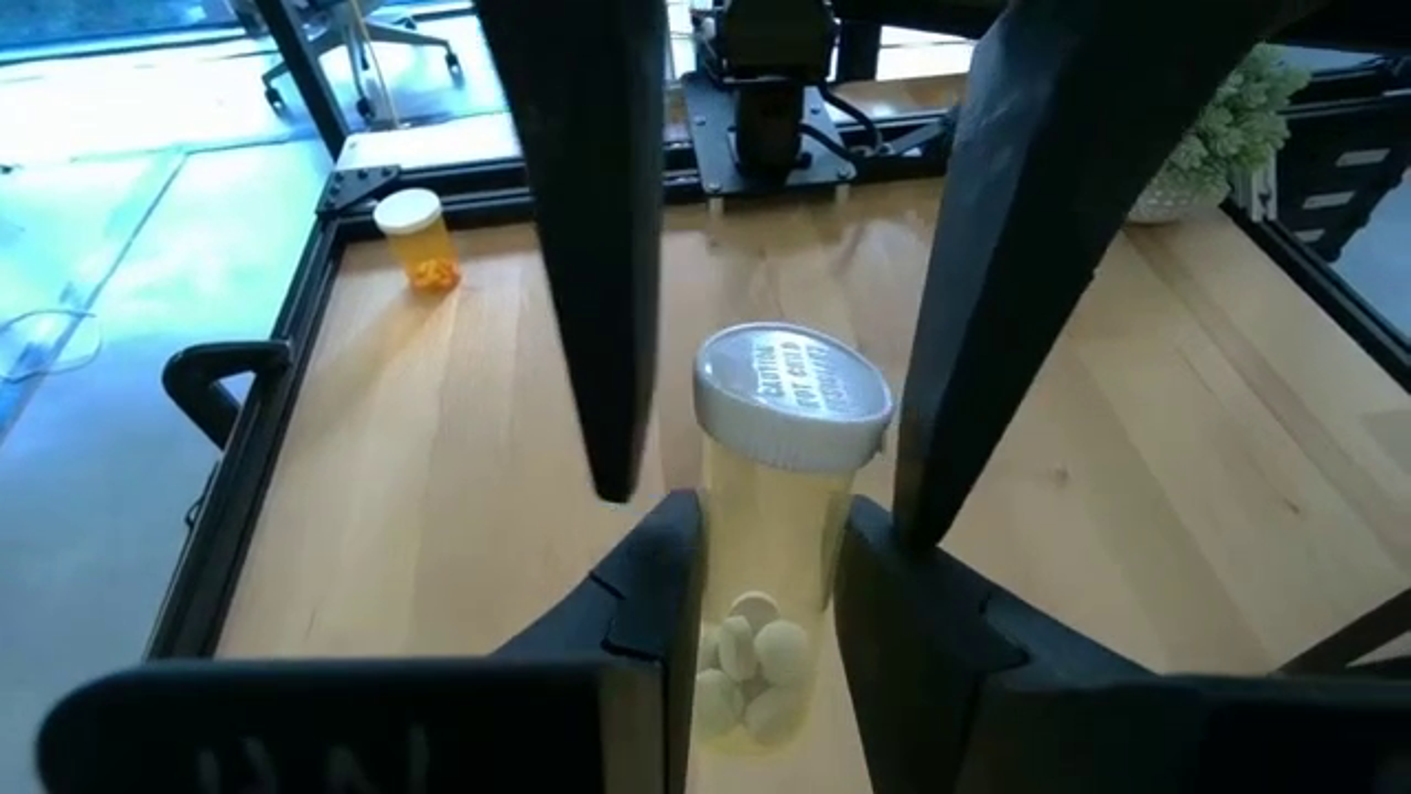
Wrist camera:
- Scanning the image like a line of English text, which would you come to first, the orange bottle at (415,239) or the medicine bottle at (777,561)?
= the orange bottle
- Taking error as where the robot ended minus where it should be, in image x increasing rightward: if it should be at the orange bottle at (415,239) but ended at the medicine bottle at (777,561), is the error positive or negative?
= positive
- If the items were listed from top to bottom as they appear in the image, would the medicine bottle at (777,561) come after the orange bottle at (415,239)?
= yes
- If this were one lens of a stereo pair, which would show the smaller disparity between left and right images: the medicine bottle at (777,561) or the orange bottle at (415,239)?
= the orange bottle
